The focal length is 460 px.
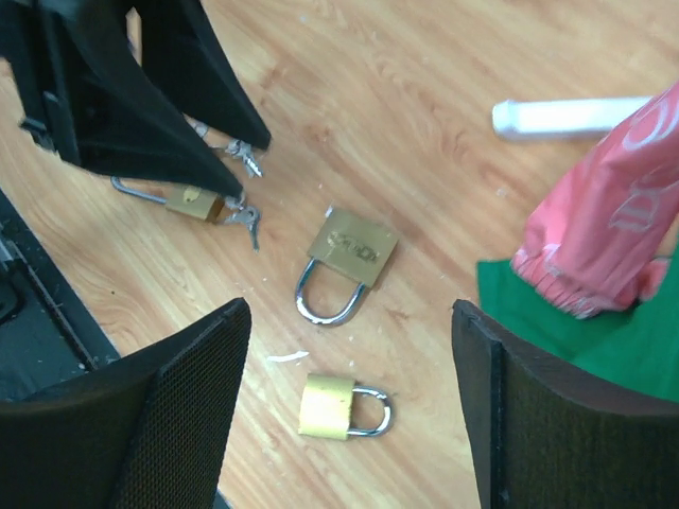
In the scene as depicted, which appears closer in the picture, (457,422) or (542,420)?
(542,420)

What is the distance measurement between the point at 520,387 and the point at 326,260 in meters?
0.32

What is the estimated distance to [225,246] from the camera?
0.43m

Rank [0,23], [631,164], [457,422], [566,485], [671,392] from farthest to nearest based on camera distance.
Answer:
1. [457,422]
2. [631,164]
3. [0,23]
4. [671,392]
5. [566,485]

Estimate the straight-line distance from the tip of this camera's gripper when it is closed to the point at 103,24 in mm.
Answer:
138

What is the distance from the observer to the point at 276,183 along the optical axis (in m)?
0.45

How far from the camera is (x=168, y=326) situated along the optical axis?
1.374ft

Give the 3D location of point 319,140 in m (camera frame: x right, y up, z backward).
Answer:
(-0.019, 0.113, -0.454)

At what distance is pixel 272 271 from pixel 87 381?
0.33m

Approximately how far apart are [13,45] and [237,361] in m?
0.15

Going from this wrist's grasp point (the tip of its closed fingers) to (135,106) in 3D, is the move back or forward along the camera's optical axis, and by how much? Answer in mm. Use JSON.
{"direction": "forward", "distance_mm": 45}

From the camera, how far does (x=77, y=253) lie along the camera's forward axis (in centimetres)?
45.2

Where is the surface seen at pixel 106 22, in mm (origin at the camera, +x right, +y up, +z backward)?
(-85, 85, -172)

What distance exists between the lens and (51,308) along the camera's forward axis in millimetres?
446

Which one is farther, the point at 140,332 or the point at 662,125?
the point at 140,332

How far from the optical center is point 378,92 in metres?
0.46

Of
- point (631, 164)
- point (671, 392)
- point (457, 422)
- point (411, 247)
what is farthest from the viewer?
point (411, 247)

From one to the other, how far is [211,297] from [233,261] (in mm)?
38

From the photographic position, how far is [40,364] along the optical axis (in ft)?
1.39

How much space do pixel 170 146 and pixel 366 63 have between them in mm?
309

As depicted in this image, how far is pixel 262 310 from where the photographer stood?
411 mm

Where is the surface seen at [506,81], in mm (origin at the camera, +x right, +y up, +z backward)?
(168, 174, -445)

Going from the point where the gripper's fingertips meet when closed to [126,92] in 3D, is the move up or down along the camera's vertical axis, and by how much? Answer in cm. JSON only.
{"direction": "up", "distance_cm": 8.4}

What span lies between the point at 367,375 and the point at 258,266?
0.14 m

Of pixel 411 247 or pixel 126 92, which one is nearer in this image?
pixel 126 92

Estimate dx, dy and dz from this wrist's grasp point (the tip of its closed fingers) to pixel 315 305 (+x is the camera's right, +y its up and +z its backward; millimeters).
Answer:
(-24, -27, -256)

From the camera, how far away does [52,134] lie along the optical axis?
0.22m
